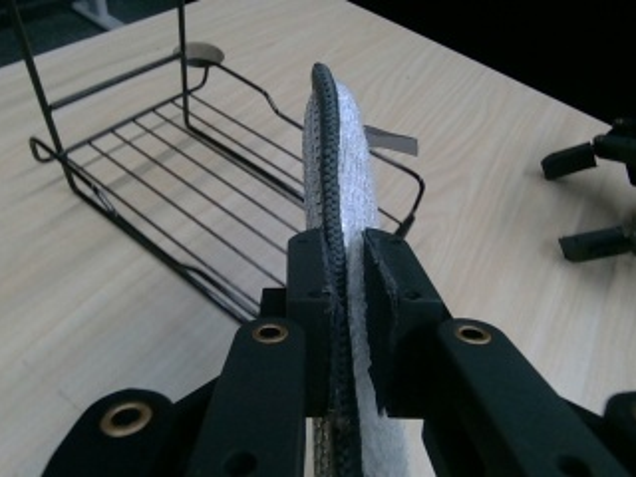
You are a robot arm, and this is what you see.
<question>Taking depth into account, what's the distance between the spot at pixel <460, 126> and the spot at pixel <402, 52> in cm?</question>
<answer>They're about 13.5 centimeters apart.</answer>
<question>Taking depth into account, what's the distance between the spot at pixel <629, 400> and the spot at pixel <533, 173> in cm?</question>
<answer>They're about 38.7 centimeters apart.</answer>
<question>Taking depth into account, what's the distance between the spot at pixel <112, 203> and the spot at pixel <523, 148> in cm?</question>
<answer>They're about 37.5 centimeters apart.</answer>
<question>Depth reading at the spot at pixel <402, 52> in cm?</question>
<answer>I'd say 50.4 centimeters.</answer>
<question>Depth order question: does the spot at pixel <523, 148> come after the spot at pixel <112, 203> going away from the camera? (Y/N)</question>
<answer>Y.</answer>
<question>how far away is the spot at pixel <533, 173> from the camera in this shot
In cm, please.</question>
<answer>It's 40.3 centimeters away.</answer>
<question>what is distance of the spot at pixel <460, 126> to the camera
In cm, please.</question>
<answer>Close to 43.0 centimeters.</answer>
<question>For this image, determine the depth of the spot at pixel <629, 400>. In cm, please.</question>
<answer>Close to 5.9 centimeters.</answer>
